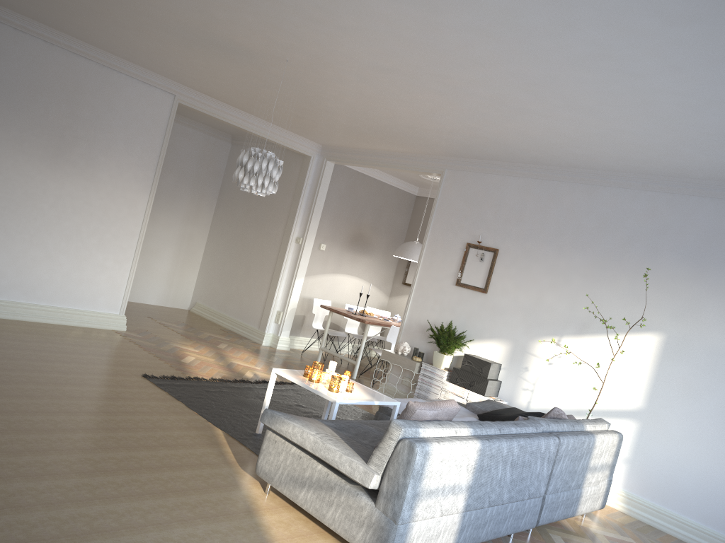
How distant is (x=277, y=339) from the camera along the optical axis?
27.7ft

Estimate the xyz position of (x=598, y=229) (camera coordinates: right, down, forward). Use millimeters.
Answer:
(2140, -472, 5691)

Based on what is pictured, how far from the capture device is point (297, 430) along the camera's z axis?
3.39 meters

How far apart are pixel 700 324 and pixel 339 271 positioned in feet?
17.0

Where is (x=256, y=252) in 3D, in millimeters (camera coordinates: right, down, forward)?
(-1497, -416, 8881)

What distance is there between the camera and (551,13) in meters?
2.93

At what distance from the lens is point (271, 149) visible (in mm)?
9022

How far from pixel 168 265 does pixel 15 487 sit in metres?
6.72

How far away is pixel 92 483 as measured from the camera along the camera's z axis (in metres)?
3.18

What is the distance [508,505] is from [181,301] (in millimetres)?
7150

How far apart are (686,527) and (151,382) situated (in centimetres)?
440

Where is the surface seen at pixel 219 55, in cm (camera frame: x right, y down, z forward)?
(-119, -188, 522)

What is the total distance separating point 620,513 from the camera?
5089 mm

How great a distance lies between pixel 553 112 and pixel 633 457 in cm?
290

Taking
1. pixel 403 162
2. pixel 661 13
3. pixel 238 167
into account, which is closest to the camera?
pixel 661 13

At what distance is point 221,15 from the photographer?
4.20 metres

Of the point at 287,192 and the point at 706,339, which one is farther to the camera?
the point at 287,192

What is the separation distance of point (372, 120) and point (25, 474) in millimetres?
4301

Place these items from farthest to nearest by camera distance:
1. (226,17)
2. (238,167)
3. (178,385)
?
(178,385) → (238,167) → (226,17)

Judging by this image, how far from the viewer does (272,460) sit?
11.6ft

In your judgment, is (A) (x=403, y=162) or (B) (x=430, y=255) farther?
(A) (x=403, y=162)

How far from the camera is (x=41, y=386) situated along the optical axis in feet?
14.6

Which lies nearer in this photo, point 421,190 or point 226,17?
point 226,17
